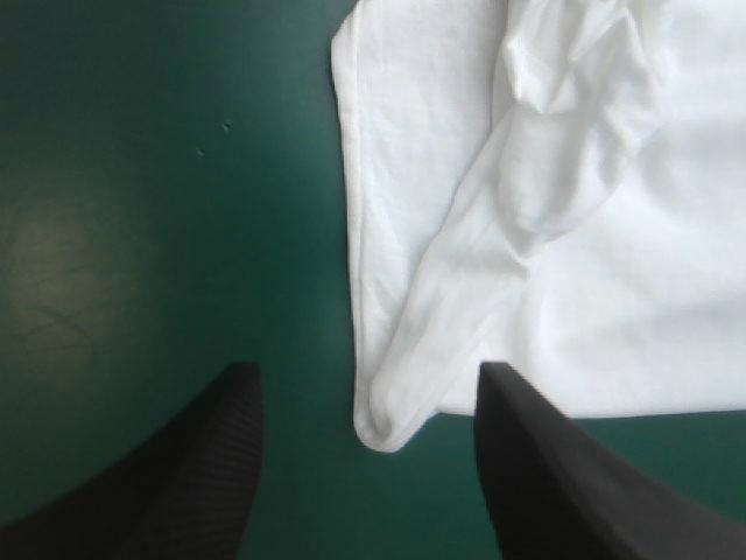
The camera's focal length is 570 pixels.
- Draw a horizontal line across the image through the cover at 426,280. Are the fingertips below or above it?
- Below.
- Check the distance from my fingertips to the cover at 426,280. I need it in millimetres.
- 107 mm.
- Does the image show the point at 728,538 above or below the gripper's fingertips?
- Below.
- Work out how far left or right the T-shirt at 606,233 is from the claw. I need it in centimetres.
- 9.5 cm right.
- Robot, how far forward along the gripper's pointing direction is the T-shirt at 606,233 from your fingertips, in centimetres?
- 11.9 cm.
